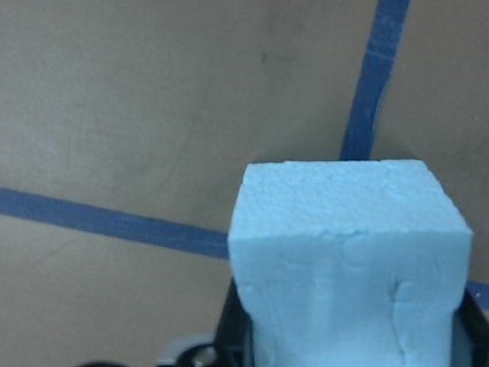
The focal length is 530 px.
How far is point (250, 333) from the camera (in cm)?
12.4
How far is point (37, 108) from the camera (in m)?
0.174
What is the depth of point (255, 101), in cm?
17.4
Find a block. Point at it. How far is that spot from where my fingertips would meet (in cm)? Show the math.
Where the fingertips would meet: at (344, 302), depth ≈ 16.0 cm
Block: at (350, 253), depth ≈ 12.3 cm
Forward = object depth - fingertip depth = 12.3 - 16.0 = -3.7 cm
Right of the fingertips ≈ -0.1 cm
Down from the fingertips ≈ -2.5 cm
Straight-line distance = sqrt(forward^2 + right^2 + down^2) = sqrt((-3.7)^2 + (-0.1)^2 + (-2.5)^2) = 4.5 cm
